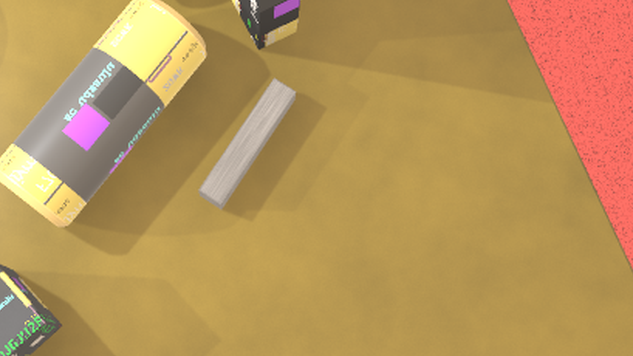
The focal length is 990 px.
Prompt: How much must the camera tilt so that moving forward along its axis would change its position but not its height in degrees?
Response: 78 degrees

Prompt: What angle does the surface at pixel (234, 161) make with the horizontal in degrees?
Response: 1 degree

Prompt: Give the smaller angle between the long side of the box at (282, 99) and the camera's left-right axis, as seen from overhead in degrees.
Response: 58 degrees

